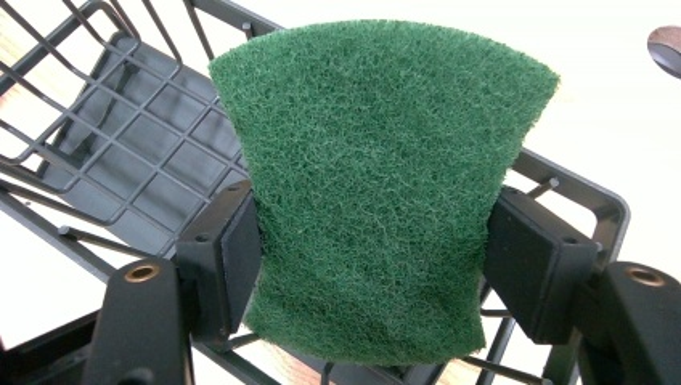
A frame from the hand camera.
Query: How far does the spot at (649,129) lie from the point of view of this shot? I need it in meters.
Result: 0.229 meters.
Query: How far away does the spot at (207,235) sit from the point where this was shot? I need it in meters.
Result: 0.067 meters.
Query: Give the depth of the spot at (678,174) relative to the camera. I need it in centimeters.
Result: 21.8 centimeters.
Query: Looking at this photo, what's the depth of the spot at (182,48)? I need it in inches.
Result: 9.2 inches.
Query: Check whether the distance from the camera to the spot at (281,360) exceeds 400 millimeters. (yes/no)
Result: No.
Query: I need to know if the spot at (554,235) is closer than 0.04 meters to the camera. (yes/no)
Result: No.
